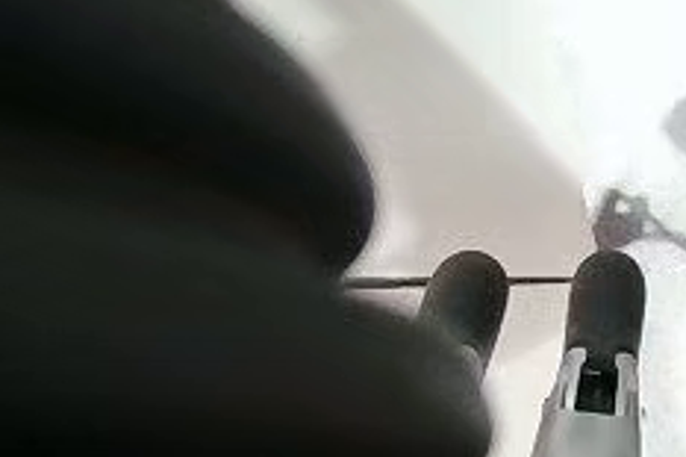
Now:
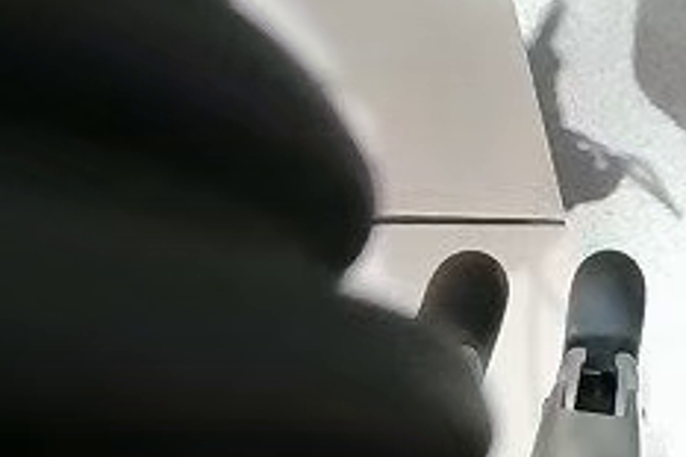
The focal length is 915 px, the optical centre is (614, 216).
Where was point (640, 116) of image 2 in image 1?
[677, 170]
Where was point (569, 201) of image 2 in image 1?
hidden
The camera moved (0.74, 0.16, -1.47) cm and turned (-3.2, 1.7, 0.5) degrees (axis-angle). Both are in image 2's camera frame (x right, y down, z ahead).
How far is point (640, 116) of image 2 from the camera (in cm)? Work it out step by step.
In image 1: (677, 170)
Lens distortion: small
Corrected for the turn = (677, 170) rotated by (3.2, -1.7, -0.5) degrees = (649, 118)
Shift in x = 649 - 640 = 9 px, too small to triangulate
Estimated depth ≈ 62.0 cm
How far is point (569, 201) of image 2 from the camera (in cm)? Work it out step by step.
In image 1: hidden, so can't triangulate
Estimated depth ≈ 61.9 cm
